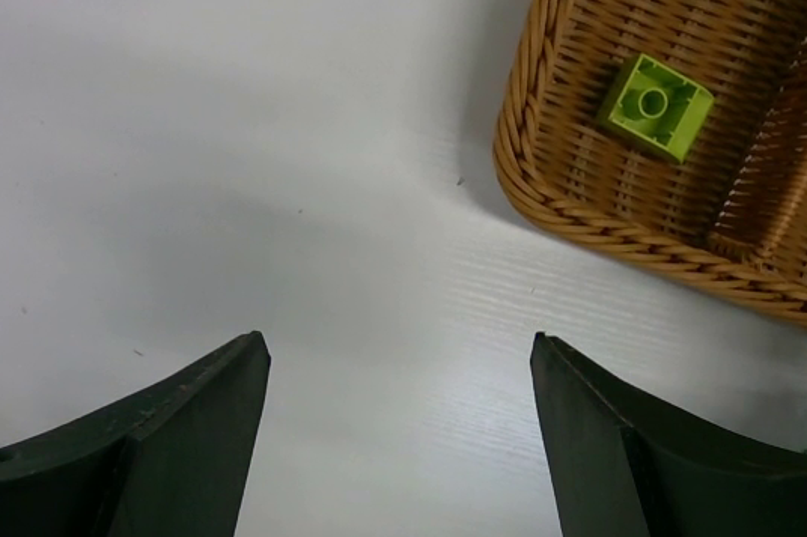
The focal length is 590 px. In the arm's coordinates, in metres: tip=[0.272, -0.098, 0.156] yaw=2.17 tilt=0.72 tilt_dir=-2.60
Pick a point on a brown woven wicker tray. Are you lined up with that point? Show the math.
Brown woven wicker tray: pixel (777, 217)
Going straight down, the gripper lands at: (392, 265)
Gap right in the picture ~ 0.158 m
Gap up in the picture ~ 0.027 m
Picture right, in the arm's axes = (cos(yaw), sin(yaw)) = (cos(2.17), sin(2.17)) = (-0.564, 0.826)
Picture up, in the arm's axes = (-sin(yaw), cos(yaw)) = (-0.826, -0.564)
Move = gap right * picture right + gap up * picture up = 0.158 * (-0.564, 0.826) + 0.027 * (-0.826, -0.564) = (-0.111, 0.115) m
Goal = tip + move = (0.272, -0.098) + (-0.111, 0.115) = (0.161, 0.017) m
Distance to move = sqrt((-0.111)**2 + 0.115**2) = 0.160 m
Lined up (within 0.02 m)? 0.160 >= 0.02, so no
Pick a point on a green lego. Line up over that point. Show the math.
Green lego: pixel (654, 107)
Going straight down, the gripper lands at: (392, 265)
Gap right in the picture ~ 0.119 m
Gap up in the picture ~ 0.075 m
Picture right, in the arm's axes = (cos(yaw), sin(yaw)) = (cos(2.17), sin(2.17)) = (-0.564, 0.826)
Picture up, in the arm's axes = (-sin(yaw), cos(yaw)) = (-0.826, -0.564)
Move = gap right * picture right + gap up * picture up = 0.119 * (-0.564, 0.826) + 0.075 * (-0.826, -0.564) = (-0.129, 0.056) m
Goal = tip + move = (0.272, -0.098) + (-0.129, 0.056) = (0.143, -0.042) m
Distance to move = sqrt((-0.129)**2 + 0.056**2) = 0.141 m
Lined up to begin with (within 0.02 m)? 0.141 >= 0.02, so no
